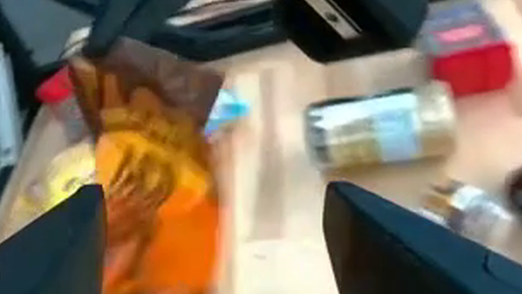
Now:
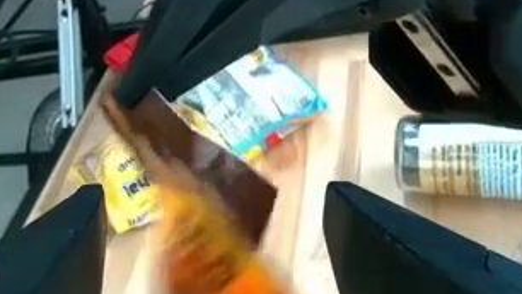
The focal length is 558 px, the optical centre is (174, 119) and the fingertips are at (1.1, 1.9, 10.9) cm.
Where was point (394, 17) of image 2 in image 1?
out of view
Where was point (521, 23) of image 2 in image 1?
out of view
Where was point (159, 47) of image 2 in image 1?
[114, 10]
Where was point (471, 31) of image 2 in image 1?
out of view
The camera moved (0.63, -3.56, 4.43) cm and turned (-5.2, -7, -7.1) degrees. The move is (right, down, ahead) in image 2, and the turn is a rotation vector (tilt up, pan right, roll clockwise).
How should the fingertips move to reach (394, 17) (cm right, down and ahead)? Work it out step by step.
Match in image 1: out of view, so can't triangulate
Depth ≈ 14.9 cm
Right of the camera = (x − centre x) × depth ÷ focal length = (394 − 174) × 14.9 ÷ 558 = 5.9 cm
Down from the camera = (y − centre y) × depth ÷ focal length = (17 − 119) × 14.9 ÷ 558 = -2.7 cm
Offset = (right, down, depth) − fingertips = (5.9, -2.7, 14.9) − (1.1, 1.9, 10.9) = (4.8, -4.6, 4.0) cm
Between the fingers? no
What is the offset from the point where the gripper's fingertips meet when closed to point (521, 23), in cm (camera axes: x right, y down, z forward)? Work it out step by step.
Match in image 1: out of view, so can't triangulate
Depth ≈ 14.8 cm
Right of the camera = (x − centre x) × depth ÷ focal length = (521 − 174) × 14.8 ÷ 558 = 9.2 cm
Down from the camera = (y − centre y) × depth ÷ focal length = (23 − 119) × 14.8 ÷ 558 = -2.5 cm
Offset = (right, down, depth) − fingertips = (9.2, -2.5, 14.8) − (1.1, 1.9, 10.9) = (8.1, -4.4, 3.9) cm
Between the fingers? no
